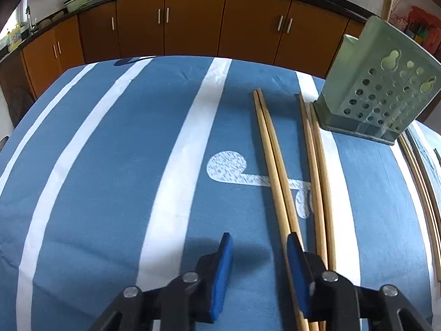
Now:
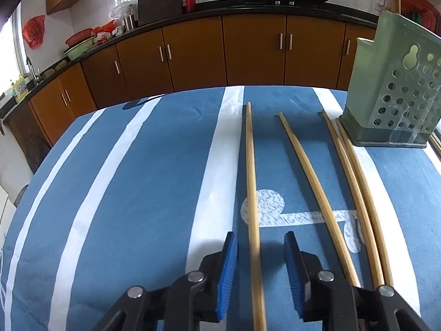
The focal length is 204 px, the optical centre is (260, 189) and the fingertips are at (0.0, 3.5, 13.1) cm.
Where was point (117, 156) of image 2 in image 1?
[103, 108]
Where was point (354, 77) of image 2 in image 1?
[334, 68]
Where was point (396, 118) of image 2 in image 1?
[366, 112]
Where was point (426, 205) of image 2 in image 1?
[381, 193]
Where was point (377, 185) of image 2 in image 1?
[335, 165]
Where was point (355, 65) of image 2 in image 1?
[337, 57]
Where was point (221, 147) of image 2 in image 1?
[199, 111]
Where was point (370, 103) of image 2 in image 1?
[342, 93]
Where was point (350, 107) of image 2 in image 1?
[325, 94]
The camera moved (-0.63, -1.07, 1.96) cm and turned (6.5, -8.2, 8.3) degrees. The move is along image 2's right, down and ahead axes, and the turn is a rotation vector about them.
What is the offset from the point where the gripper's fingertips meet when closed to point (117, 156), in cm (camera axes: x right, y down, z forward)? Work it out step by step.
Same point in image 1: (103, 108)
Lens distortion: too large to triangulate
Estimated depth ~ 18.5 cm
Right of the camera ~ -16.0 cm
Down from the camera ~ -3.7 cm
Offset = (right, down, depth) - fingertips = (-16.0, -3.7, 18.5) - (0.0, 3.5, 13.1) = (-16.0, -7.2, 5.4) cm
Between the fingers? no
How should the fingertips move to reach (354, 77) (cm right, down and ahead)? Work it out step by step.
Same point in image 1: (334, 68)
Lens distortion: too large to triangulate
Estimated depth ~ 16.9 cm
Right of the camera ~ 9.6 cm
Down from the camera ~ -11.4 cm
Offset = (right, down, depth) - fingertips = (9.6, -11.4, 16.9) - (0.0, 3.5, 13.1) = (9.6, -14.9, 3.8) cm
Between the fingers? no
